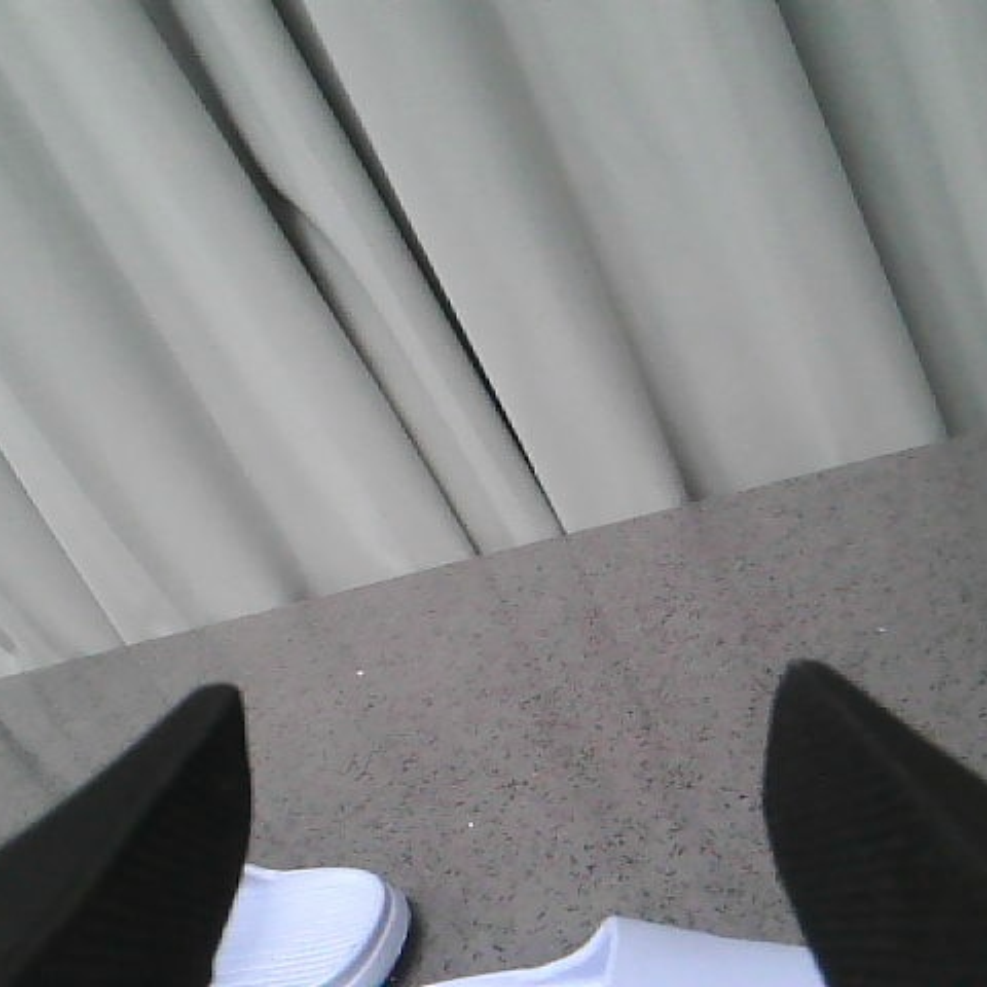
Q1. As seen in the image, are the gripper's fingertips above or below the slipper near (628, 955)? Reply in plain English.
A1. The gripper's fingertips appear above the slipper near (628, 955) in the image.

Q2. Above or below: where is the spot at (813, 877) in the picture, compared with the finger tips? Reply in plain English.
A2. The spot at (813, 877) appears below the finger tips in the picture.

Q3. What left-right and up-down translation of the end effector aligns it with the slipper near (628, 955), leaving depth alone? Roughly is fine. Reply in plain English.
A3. 2 inches to the right and 7 inches down.

